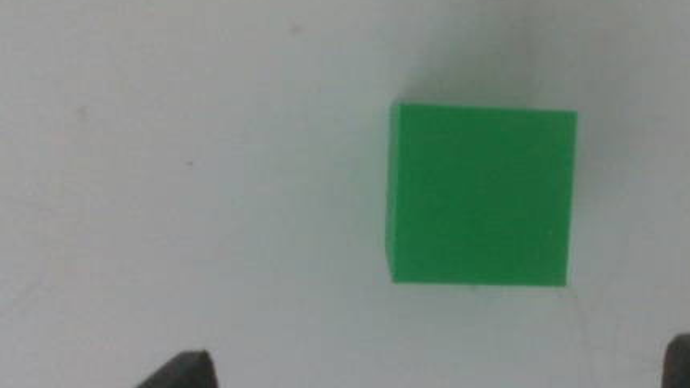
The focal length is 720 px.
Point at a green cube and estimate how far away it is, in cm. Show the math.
Location: (482, 194)
Opposite edges: (477, 284), (484, 108)
Apparent size = sqrt((484 - 477)^2 + (284 - 108)^2) = 176 px
Physical size: about 4.9 cm
Depth = focal length * physical size / apparent size = 720 * 4.9 / 176 = 20.0 cm
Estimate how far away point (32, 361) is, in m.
0.248
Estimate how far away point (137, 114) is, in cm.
24.1
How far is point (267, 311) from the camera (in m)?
0.253
